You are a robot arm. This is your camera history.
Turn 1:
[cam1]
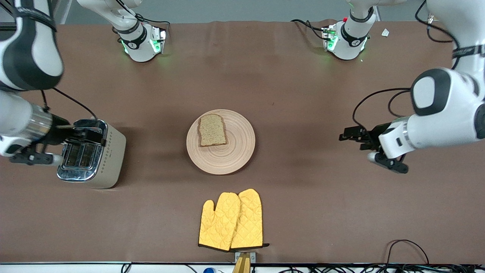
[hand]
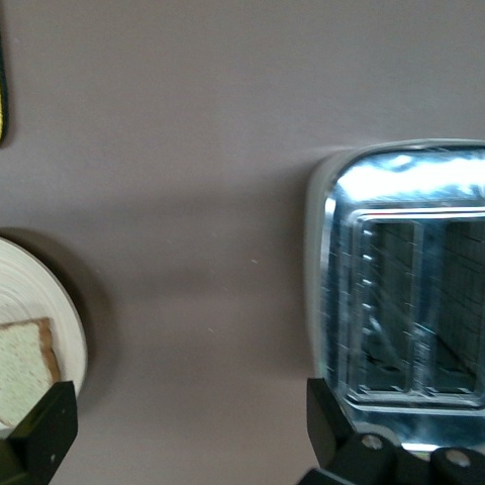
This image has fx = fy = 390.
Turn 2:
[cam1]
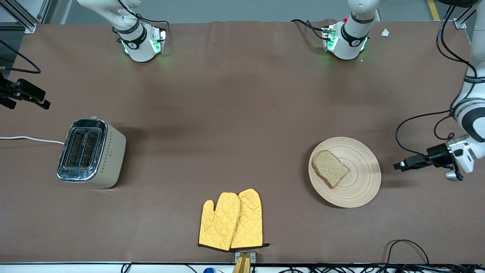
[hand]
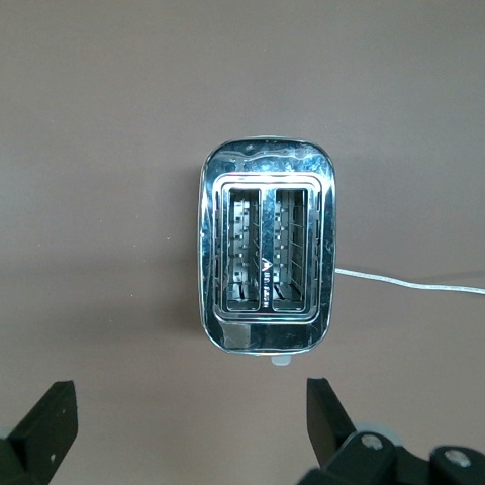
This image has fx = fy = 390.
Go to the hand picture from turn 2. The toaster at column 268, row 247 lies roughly 0.288 m from the fingertips.
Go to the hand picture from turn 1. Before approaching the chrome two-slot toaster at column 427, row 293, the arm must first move 0.168 m to the right and 0.008 m up.
